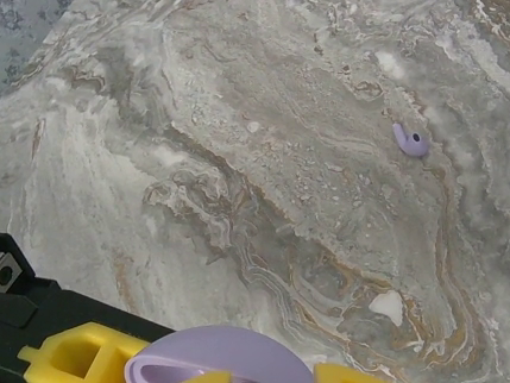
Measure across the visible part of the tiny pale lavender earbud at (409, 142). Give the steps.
Real size ≈ 2.4 cm
Endpoints: (395, 135), (427, 151)
Size in pixels = √((427 - 395)² + (151 - 135)²) = 36 px
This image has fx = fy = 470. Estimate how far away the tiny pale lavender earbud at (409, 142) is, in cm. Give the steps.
Depth = focal length · real size / size in pixels = 470 · 2.4 / 36 = 31.3 cm
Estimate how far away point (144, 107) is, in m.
0.44
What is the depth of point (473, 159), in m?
0.29
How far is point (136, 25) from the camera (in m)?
0.50
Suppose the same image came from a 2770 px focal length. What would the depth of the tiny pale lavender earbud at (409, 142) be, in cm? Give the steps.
Depth = focal length · real size / size in pixels = 2770 · 2.4 / 36 = 184.7 cm
